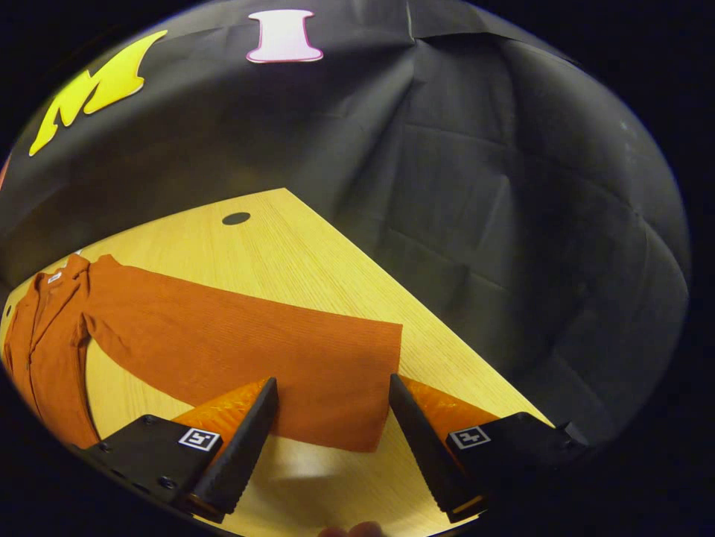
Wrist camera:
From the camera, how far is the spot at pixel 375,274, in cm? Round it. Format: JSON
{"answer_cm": 26}
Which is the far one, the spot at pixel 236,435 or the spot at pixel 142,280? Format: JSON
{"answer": "spot at pixel 142,280"}
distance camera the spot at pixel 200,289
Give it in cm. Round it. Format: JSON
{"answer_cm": 22}
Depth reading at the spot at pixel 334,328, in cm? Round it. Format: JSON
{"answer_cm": 19}
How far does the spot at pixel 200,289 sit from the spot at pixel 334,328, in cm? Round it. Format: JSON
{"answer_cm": 16}
